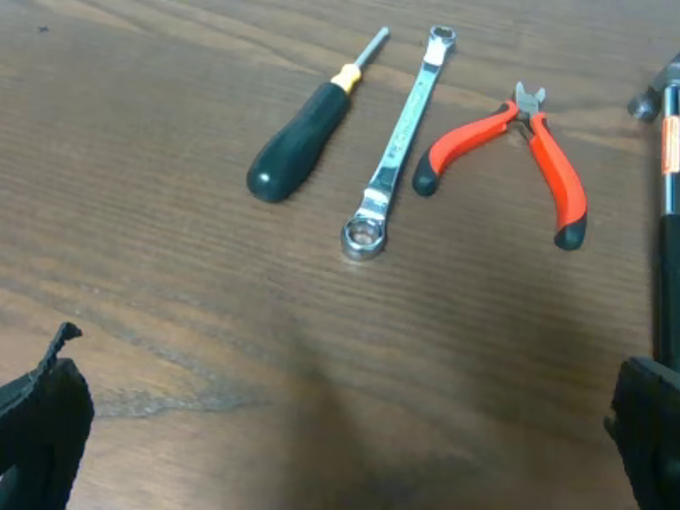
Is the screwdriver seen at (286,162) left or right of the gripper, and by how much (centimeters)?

2.8cm to the left

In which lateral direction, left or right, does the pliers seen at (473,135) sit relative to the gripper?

right

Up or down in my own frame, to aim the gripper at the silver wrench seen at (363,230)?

down

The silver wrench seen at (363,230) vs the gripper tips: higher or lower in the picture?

higher

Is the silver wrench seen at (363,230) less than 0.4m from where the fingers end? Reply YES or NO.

YES

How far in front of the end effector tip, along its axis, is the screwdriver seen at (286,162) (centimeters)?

16.2cm

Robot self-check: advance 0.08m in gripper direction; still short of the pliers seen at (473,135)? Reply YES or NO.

YES

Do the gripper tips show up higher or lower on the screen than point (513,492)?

higher

